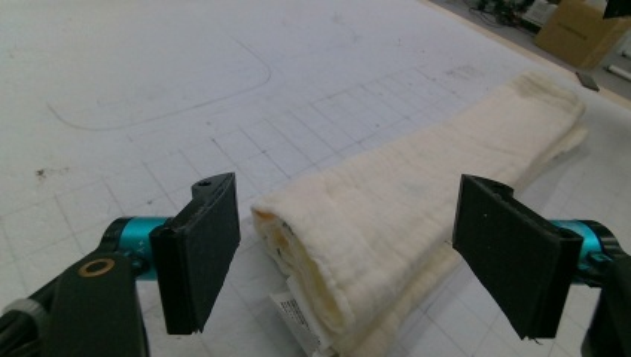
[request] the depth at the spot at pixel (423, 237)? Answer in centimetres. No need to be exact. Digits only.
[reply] 14
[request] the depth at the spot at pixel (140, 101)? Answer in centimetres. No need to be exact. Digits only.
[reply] 20
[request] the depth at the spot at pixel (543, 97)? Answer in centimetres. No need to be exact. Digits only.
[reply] 28
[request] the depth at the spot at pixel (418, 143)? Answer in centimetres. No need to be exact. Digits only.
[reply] 20
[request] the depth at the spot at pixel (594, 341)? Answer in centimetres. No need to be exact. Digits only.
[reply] 6
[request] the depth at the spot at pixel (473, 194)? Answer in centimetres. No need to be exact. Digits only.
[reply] 9
